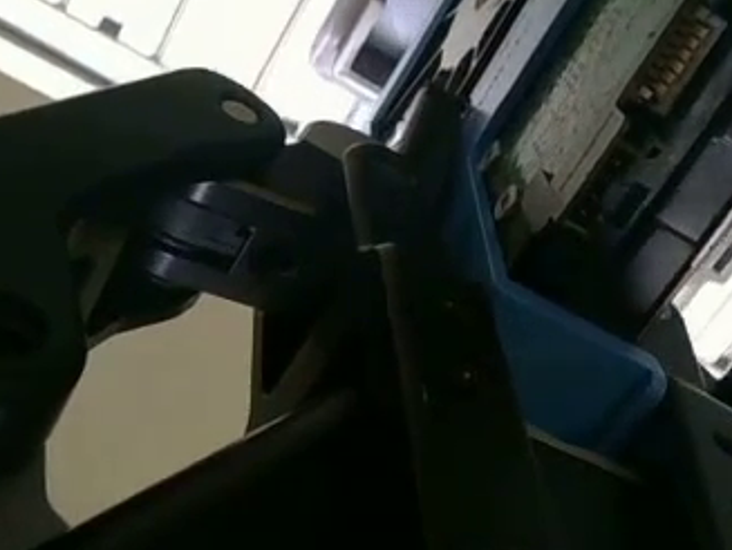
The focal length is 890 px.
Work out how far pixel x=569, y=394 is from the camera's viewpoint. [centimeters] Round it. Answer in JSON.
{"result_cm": 11}
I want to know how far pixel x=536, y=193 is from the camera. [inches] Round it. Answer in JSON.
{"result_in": 5}
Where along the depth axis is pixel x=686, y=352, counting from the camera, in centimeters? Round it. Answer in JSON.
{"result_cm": 12}
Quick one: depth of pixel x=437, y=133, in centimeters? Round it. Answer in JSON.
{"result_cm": 14}
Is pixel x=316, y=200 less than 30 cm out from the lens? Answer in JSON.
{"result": true}
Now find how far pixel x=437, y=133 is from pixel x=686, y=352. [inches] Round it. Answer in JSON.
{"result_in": 2}
